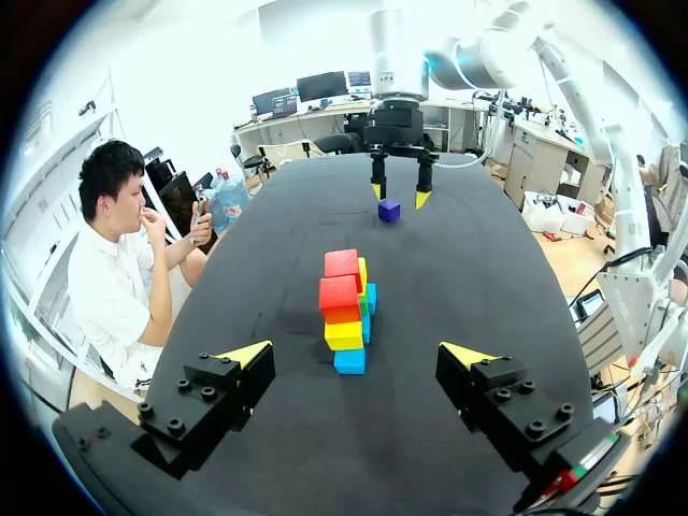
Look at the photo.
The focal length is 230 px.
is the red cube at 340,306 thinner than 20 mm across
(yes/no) no
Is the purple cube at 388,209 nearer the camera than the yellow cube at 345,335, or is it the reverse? the yellow cube
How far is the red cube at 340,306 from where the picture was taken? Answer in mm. approximately 177 mm
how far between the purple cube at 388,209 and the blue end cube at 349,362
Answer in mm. approximately 283 mm
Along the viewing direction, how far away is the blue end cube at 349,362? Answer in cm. approximately 22.3 cm
